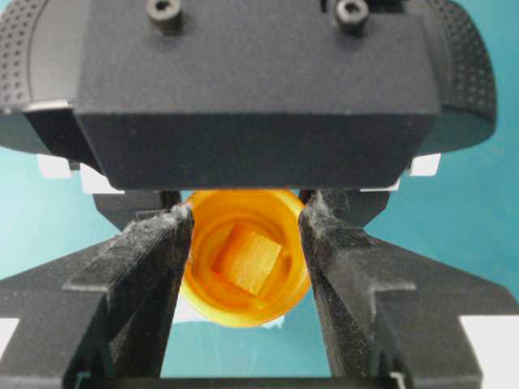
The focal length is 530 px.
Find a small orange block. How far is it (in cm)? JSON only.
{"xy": [247, 257], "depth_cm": 21.9}
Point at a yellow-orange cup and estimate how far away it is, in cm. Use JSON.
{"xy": [246, 275], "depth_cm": 21.7}
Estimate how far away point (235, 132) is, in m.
0.07
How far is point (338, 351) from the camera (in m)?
0.12
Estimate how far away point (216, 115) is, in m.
0.07
